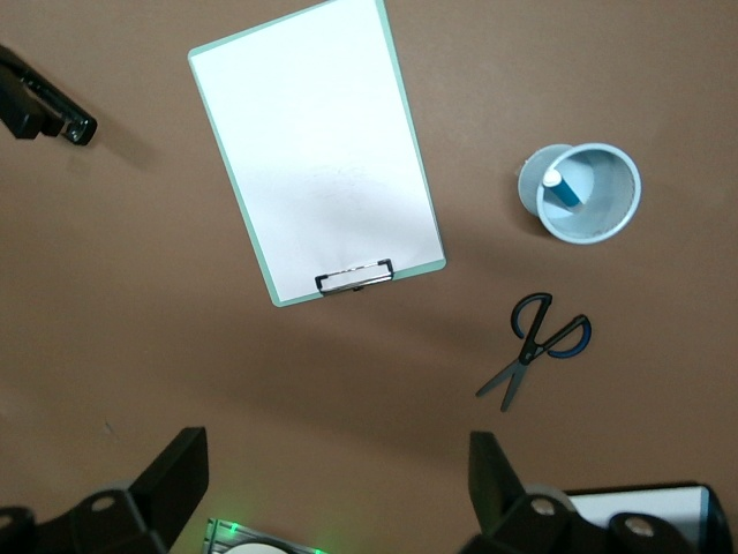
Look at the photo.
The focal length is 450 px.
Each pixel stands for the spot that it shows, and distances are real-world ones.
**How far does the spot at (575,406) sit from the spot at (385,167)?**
About 38.0 cm.

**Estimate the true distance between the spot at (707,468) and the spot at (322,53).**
About 68.8 cm.

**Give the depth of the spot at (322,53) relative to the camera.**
About 47.8 cm.

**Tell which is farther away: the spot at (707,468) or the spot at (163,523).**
The spot at (707,468).

